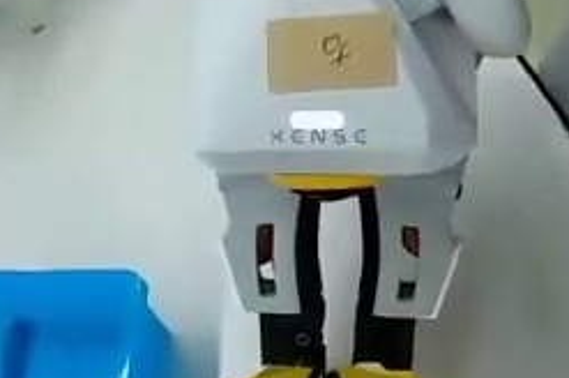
Give me the width of the tan sticker, please. [mm] No need to be exact. Format: JSON
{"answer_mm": 14}
How far from the camera would you say the blue container is (mm)? No need to be exact. Format: JSON
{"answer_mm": 218}
The blue container near (51, 376) to the tan sticker near (314, 54), how far (mm)? No need to be exact. Format: JSON
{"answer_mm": 239}
How long is the tan sticker (mm)? No need to be exact. Format: JSON
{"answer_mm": 25}
Give the depth of the tan sticker relative to the camera. [mm] No need to be exact. Format: JSON
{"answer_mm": 93}
